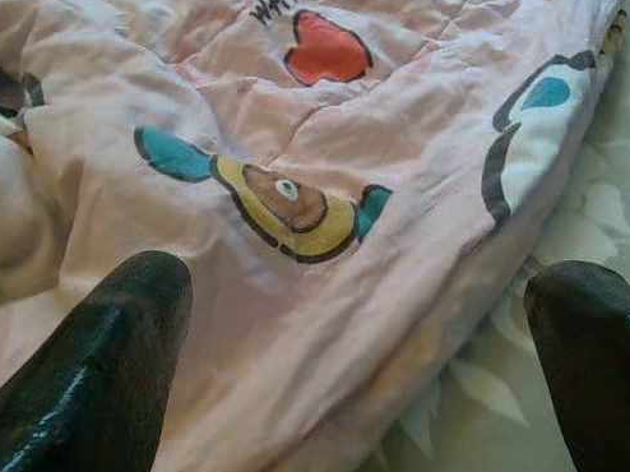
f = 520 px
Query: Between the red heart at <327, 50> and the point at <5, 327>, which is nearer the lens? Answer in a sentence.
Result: Between the point at <5, 327> and the red heart at <327, 50>, the one that comes first in depth is the point at <5, 327>.
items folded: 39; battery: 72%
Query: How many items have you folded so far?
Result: 39 items
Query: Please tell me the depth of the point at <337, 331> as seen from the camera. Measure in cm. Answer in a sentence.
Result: Measured from the camera, the point at <337, 331> is 21.0 centimeters away.
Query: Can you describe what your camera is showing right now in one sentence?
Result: A rumpled pink quilt with cartoon-style prints lies over a pale fabric with a leaf pattern, with my two dark gripper fingers in the foreground.
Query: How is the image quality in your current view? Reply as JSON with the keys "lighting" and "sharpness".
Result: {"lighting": "soft and fairly dim", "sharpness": "slightly soft and grainy"}
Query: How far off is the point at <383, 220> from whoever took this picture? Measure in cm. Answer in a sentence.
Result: The point at <383, 220> has a depth from the camera of 25.6 centimeters.
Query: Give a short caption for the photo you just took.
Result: Gripper over a patterned quilt
